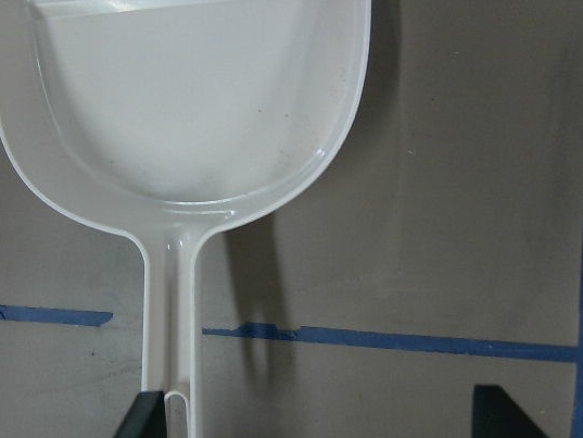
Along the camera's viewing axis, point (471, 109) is 29.7 centimeters out.
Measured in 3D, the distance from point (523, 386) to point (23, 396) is 31.4 centimeters.
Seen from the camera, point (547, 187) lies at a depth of 29.3 centimeters.
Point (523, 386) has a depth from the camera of 29.5 centimeters.
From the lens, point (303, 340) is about 30.9 centimeters away.
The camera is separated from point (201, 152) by 31.2 centimeters.
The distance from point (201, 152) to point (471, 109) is 16.3 centimeters.
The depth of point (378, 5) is 30.2 centimeters.
